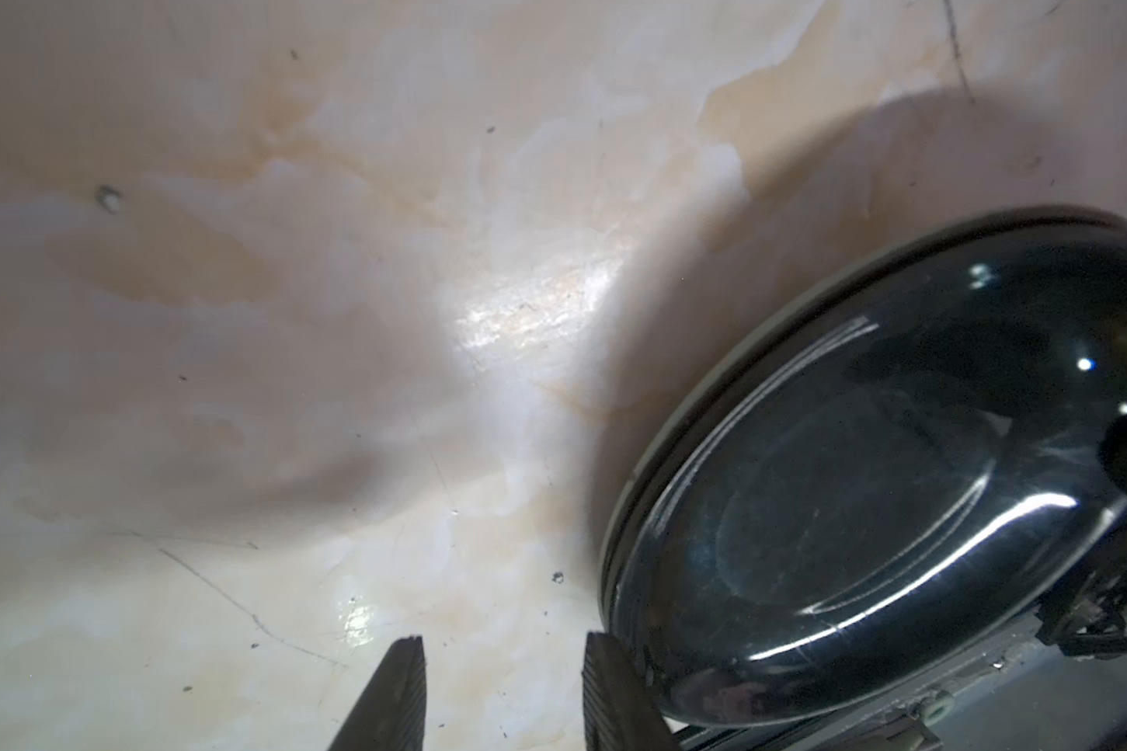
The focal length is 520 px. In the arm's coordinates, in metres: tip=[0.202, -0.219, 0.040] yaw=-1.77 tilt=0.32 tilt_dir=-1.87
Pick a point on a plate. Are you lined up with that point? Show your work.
Plate: at (877, 495)
Spot straight below the gripper: (445, 538)
Gap right in the image ≈ 0.122 m
Gap up in the image ≈ -0.008 m (measured in the arm's xy plane; from this camera angle, the point appears above the landing spot)
Image right, in the arm's axes = (cos(yaw), sin(yaw)) = (cos(-1.77), sin(-1.77)) = (-0.198, -0.980)
Image up, in the arm's axes = (-sin(yaw), cos(yaw)) = (0.980, -0.198)
Move = gap right × image right + gap up × image up = 0.122 × (-0.198, -0.980) + (-0.008) × (0.980, -0.198) = (-0.032, -0.118) m
Goal = tip + move = (0.202, -0.219) + (-0.032, -0.118) = (0.170, -0.337) m
Length of the move = √((-0.032)² + (-0.118)²) = 0.122 m
Lined up (within 0.02 m)? 0.122 ≥ 0.02, so no
